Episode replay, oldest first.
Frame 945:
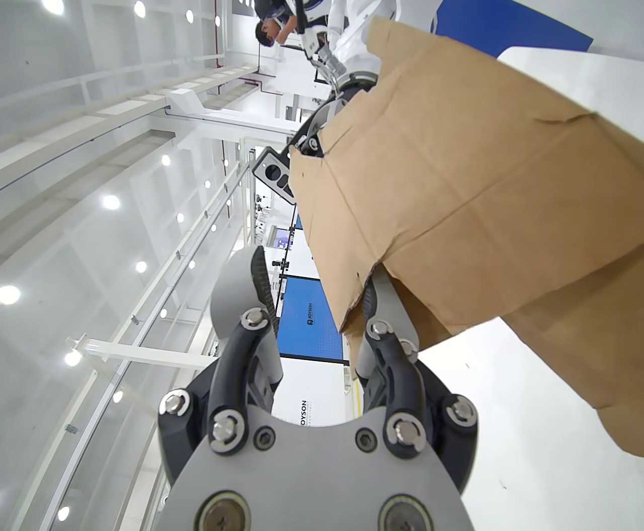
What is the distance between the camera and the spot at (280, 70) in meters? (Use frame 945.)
Roughly 7.2 meters.
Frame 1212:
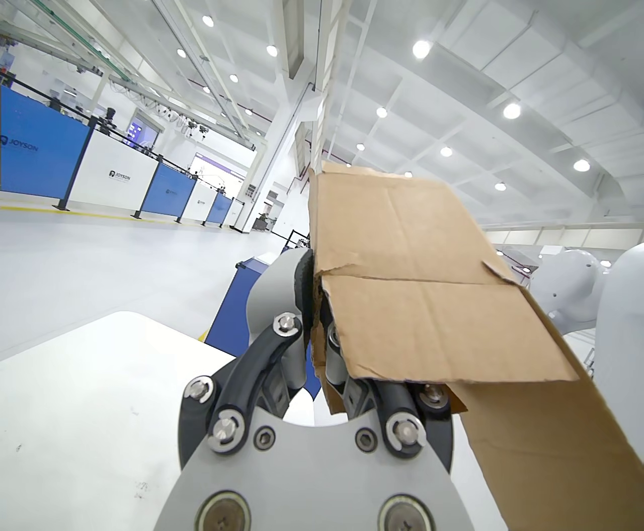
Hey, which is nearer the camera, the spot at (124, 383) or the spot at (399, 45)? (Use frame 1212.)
The spot at (124, 383) is closer to the camera.
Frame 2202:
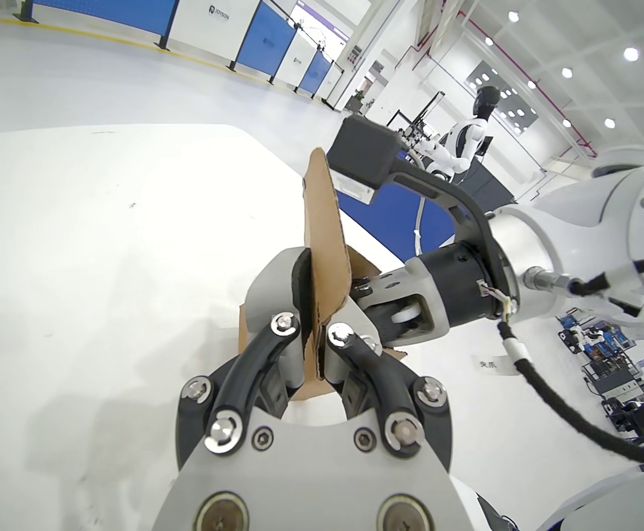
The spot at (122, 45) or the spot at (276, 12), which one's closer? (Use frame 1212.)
The spot at (276, 12) is the nearer one.
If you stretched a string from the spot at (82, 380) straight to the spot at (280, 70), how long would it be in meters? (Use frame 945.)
They're about 9.1 meters apart.
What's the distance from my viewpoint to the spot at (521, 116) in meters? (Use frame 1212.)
Somewhere near 5.9 meters.
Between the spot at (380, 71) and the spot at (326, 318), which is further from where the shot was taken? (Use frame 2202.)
The spot at (380, 71) is further away.
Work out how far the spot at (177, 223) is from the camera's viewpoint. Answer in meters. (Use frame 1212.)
About 5.2 meters from the camera.
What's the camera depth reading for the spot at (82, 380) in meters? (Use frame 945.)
It's 3.4 meters away.
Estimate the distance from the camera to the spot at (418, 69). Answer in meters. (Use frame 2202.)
The camera is 6.4 meters from the spot at (418, 69).
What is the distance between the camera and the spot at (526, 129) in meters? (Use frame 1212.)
Roughly 6.1 meters from the viewpoint.
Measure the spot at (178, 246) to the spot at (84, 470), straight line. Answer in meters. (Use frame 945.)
My estimate is 4.1 meters.
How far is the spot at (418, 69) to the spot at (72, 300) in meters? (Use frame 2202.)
About 9.0 meters apart.
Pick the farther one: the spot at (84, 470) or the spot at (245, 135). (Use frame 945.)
The more distant is the spot at (245, 135).
